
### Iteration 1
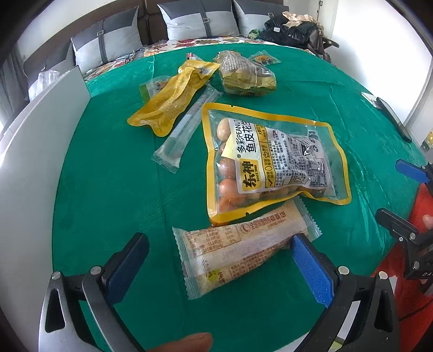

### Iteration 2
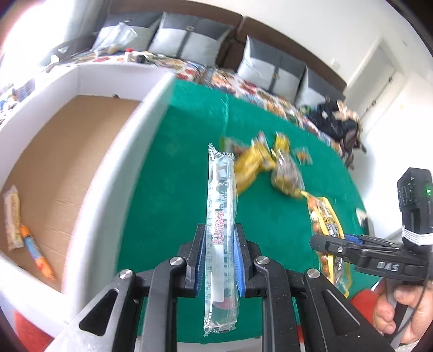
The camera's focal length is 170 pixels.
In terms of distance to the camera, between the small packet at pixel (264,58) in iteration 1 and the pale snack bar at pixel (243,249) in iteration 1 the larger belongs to the small packet.

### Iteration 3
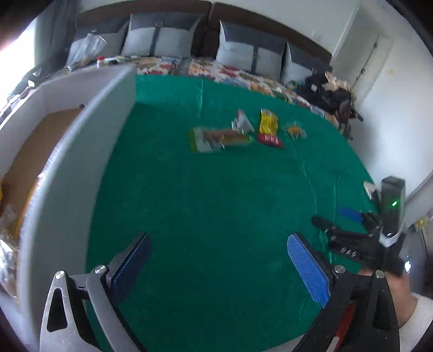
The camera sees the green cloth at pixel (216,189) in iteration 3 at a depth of 24.8 cm.

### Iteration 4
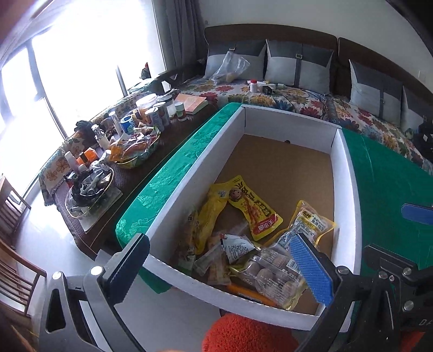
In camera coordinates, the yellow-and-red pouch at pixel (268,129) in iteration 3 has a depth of 37.4 cm.
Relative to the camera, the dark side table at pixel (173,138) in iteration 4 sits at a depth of 70.6 cm.
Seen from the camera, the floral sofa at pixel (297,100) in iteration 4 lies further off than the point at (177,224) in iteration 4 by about 59.1 cm.
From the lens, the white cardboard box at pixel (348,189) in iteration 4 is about 25.7 cm away.
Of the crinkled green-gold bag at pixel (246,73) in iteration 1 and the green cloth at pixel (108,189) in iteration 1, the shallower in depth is the green cloth.
